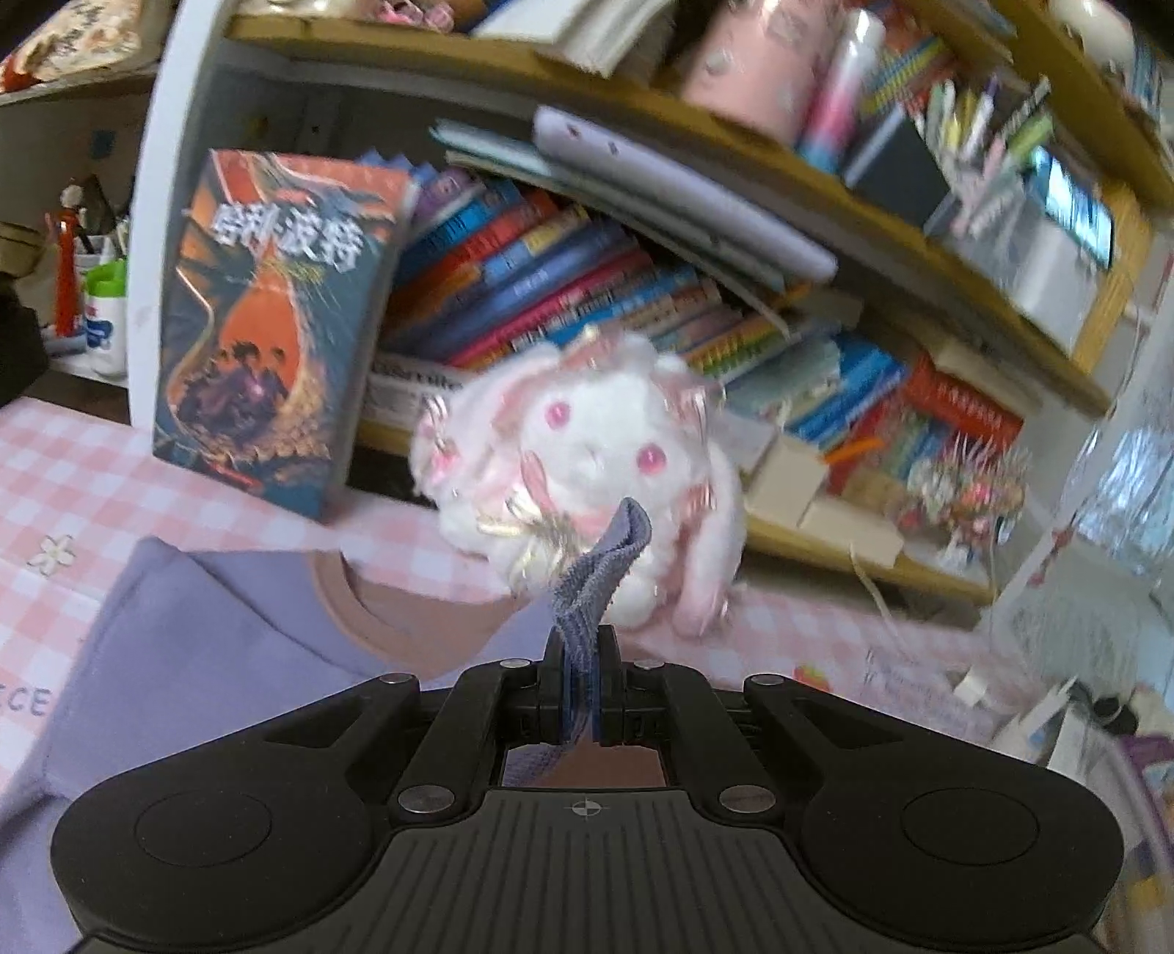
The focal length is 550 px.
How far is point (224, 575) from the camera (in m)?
0.26
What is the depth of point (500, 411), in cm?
33.1
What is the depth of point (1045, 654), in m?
0.54
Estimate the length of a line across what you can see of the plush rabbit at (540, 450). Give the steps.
Actual size ~ 22.3 cm
Endpoints: (427, 411), (743, 520)
Apparent size = sqrt((743 - 427)**2 + (520 - 411)**2) = 334 px
